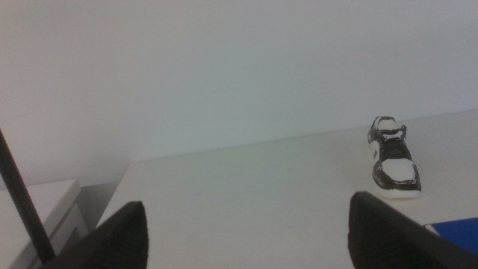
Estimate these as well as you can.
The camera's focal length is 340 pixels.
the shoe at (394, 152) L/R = right
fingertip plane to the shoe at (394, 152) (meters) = 0.31
